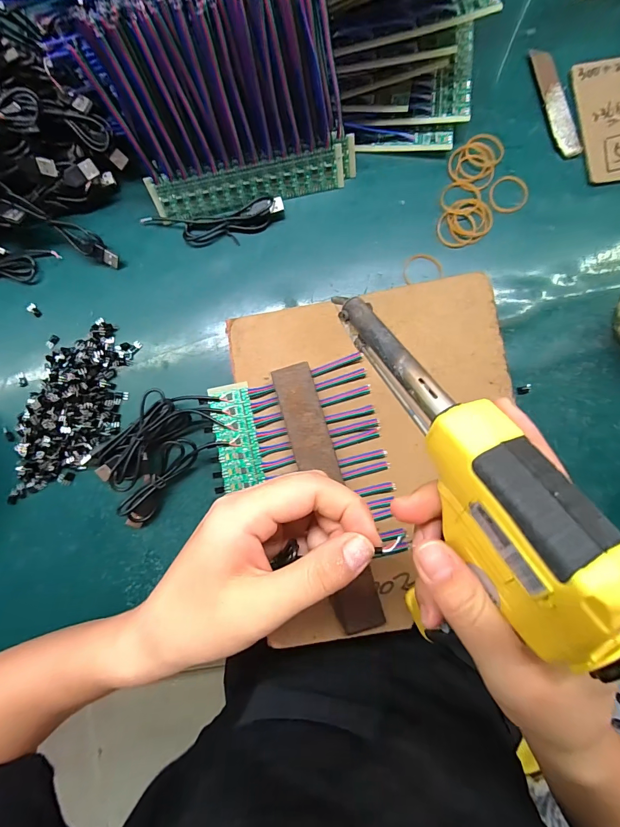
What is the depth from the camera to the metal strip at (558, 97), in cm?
31.9
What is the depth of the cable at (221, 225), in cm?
32.7
